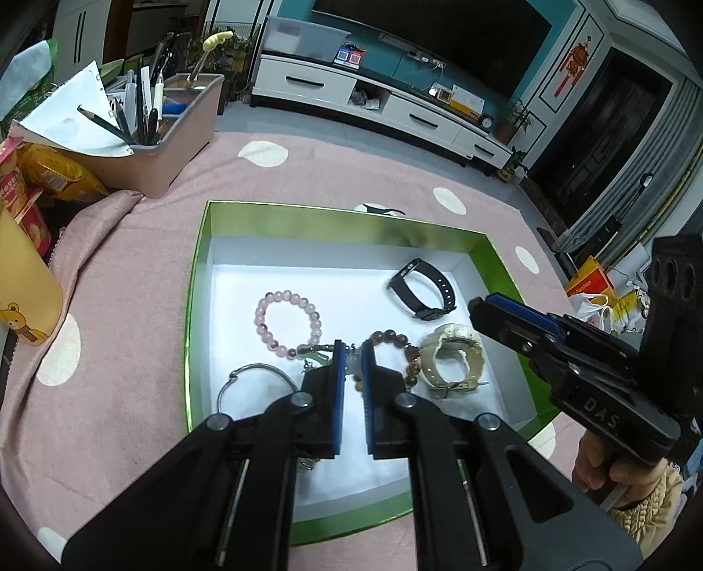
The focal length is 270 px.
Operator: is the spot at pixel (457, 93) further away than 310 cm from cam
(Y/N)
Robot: N
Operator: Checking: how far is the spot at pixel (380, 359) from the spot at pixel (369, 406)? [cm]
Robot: 15 cm
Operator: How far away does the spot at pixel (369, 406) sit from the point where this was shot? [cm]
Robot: 8 cm
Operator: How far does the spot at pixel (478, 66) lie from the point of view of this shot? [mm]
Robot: 1393 mm
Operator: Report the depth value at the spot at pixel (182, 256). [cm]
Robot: 21 cm
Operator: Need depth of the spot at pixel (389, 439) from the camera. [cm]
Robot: 7 cm
